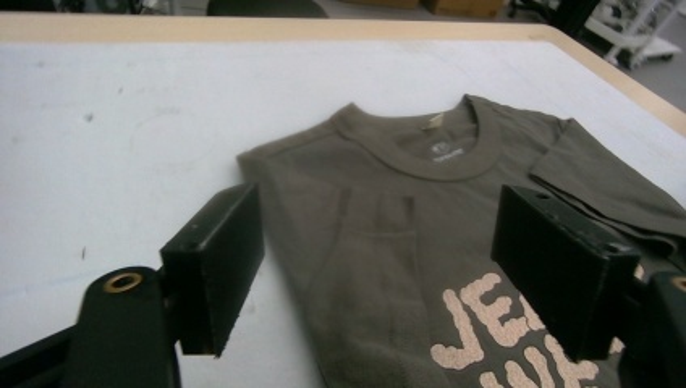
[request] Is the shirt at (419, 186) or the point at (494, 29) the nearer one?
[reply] the shirt at (419, 186)
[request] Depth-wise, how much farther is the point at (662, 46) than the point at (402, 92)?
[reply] approximately 2111 mm
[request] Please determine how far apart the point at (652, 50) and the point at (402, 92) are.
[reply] approximately 2972 mm
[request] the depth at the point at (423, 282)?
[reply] approximately 187 mm
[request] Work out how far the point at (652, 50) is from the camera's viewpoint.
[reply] approximately 2322 mm
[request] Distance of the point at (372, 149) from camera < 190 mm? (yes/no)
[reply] no
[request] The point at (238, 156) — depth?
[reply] approximately 218 mm
